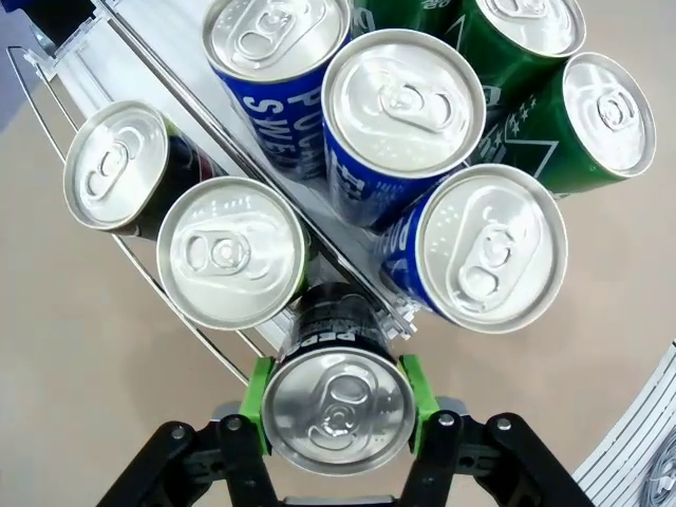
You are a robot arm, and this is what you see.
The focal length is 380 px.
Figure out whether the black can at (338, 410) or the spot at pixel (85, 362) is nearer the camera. The black can at (338, 410)
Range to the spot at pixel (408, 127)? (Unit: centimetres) 11.0 cm
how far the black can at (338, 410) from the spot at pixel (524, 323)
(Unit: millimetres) 64 mm
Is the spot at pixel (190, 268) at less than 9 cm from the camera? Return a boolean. False
